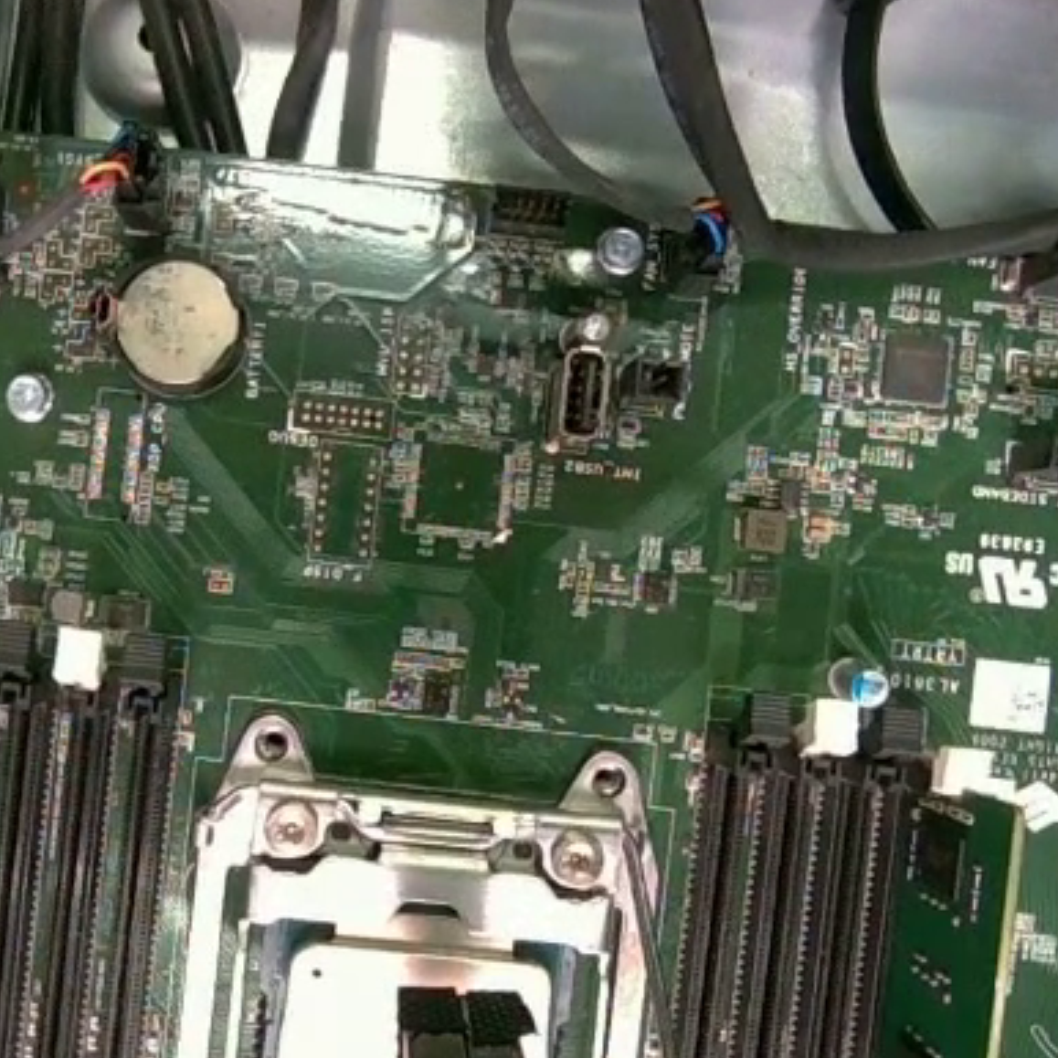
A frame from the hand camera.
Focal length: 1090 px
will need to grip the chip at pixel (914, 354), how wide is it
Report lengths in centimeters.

about 1.1 centimeters

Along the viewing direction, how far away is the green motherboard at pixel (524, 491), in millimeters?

about 180 millimeters

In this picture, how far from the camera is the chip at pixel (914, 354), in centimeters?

about 18.1 centimeters

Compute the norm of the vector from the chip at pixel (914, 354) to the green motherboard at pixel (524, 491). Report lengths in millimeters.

about 70 millimeters

